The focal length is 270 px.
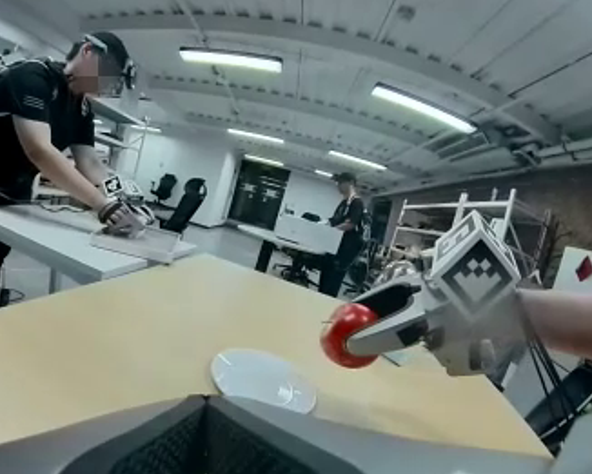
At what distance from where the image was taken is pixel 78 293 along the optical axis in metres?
0.374

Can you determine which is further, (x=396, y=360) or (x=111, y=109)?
(x=111, y=109)

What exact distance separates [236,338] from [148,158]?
579.9 centimetres

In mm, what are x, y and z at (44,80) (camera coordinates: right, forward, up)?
(-810, 633, 595)

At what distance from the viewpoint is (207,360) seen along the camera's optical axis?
35.6 centimetres

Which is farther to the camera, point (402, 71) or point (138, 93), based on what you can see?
point (138, 93)

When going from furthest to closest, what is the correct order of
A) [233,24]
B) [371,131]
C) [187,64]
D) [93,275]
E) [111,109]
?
[371,131]
[187,64]
[111,109]
[233,24]
[93,275]

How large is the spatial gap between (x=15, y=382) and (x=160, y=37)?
4.052m

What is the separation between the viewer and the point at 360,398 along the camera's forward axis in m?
0.409

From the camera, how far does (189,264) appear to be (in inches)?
31.81

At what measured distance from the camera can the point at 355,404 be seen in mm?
388

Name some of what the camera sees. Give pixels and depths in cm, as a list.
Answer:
- person (8, 155): 62.8 cm

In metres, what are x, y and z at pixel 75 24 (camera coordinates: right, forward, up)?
(-2.326, 2.159, 2.694)

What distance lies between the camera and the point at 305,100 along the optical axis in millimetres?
4351

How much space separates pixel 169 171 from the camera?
16.758 feet

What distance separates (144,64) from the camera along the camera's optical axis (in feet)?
11.891

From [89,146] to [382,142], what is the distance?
16.882 feet

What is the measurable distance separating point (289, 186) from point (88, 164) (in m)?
4.582
